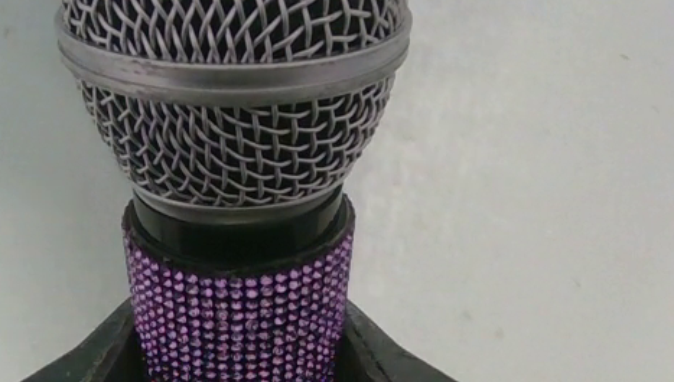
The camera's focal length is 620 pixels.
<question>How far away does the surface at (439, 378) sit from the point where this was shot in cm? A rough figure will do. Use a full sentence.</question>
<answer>The surface at (439, 378) sits 10 cm from the camera.</answer>
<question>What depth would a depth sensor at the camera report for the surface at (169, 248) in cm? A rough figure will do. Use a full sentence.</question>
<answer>Measured from the camera, the surface at (169, 248) is 10 cm away.</answer>
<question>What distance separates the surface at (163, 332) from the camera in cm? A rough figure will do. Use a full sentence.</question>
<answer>From where the picture was taken, the surface at (163, 332) is about 10 cm away.</answer>
